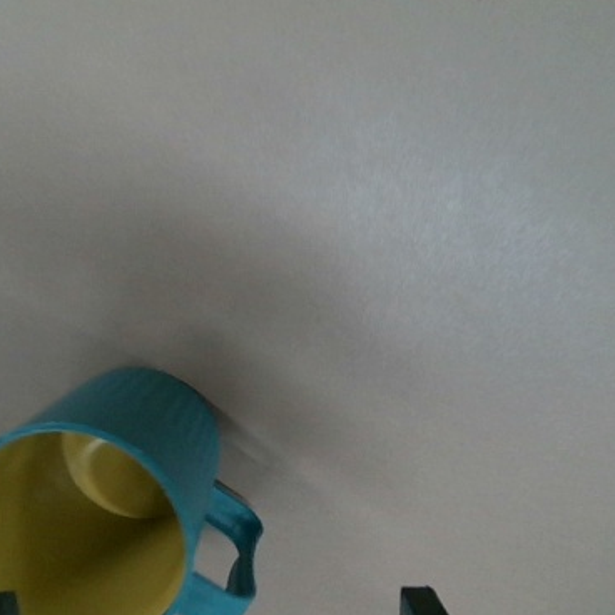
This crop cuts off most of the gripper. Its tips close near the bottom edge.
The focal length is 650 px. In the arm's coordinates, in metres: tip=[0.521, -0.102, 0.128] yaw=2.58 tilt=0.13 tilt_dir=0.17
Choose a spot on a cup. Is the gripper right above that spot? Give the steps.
Cup: pixel (84, 508)
Where the gripper would land: (254, 437)
Error right in the image ≈ -0.078 m
Error up in the image ≈ -0.032 m
Image right, in the arm's axes = (cos(yaw), sin(yaw)) = (cos(2.58), sin(2.58)) = (-0.846, 0.533)
Image up, in the arm's axes = (-sin(yaw), cos(yaw)) = (-0.533, -0.846)
Move = error right * image right + error up * image up = -0.078 * (-0.846, 0.533) + (-0.032) * (-0.533, -0.846) = (0.083, -0.015) m
Goal = tip + move = (0.521, -0.102) + (0.083, -0.015) = (0.604, -0.117) m
Distance to move = sqrt(0.083^2 + (-0.015)^2) = 0.084 m
Lined up (within 0.02 m)? 0.084 >= 0.02, so no
